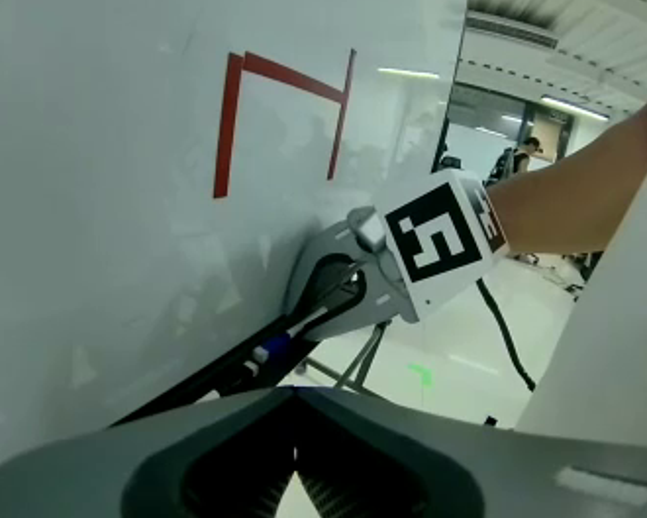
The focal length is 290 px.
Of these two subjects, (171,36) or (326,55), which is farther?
(326,55)

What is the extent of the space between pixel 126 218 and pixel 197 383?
0.453 ft

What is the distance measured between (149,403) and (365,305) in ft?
0.599

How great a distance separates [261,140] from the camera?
177mm

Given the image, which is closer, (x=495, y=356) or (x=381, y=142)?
(x=381, y=142)

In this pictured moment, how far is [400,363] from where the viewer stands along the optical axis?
5.198 feet

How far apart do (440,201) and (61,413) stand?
9.68 inches

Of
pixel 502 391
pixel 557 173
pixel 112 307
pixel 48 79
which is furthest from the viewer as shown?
pixel 502 391

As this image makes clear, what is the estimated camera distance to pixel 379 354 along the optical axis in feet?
5.291

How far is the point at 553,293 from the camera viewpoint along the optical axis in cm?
292.4

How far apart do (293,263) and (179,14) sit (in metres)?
0.214

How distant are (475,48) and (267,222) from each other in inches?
197.56

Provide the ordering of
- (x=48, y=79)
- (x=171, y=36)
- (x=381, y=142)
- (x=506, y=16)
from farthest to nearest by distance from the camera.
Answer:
1. (x=506, y=16)
2. (x=381, y=142)
3. (x=171, y=36)
4. (x=48, y=79)

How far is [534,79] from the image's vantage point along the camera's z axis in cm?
382.4

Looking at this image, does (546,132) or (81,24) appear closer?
(81,24)

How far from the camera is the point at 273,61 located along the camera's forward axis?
157mm

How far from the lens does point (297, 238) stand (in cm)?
26.4

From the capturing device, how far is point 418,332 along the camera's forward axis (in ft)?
6.042

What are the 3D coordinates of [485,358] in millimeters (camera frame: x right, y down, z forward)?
(1050, 643, 1765)

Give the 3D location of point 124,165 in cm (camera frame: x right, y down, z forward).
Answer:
(-8.4, -3.9, 10.6)

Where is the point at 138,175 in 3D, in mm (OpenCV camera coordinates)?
(-82, -37, 113)

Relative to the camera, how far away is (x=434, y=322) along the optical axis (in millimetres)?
1961

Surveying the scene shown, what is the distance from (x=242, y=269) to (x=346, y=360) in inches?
53.16
